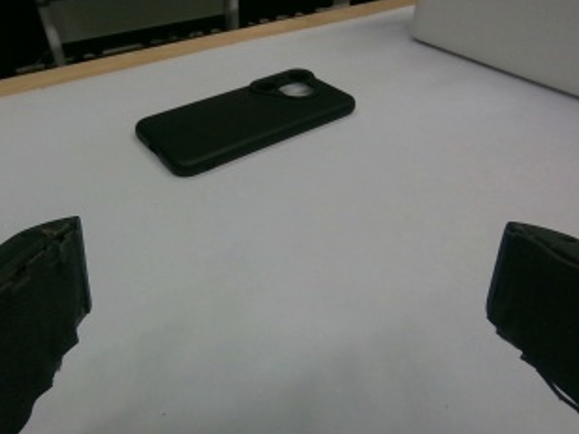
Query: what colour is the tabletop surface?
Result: The tabletop is white.
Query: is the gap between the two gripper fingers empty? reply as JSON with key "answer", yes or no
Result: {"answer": "yes"}
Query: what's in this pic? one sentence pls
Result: A black phone case lies on a white tabletop, with two dark gripper fingers at the left and right edges and part of a grey object at the top right.
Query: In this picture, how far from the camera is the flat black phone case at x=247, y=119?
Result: 11.8 inches
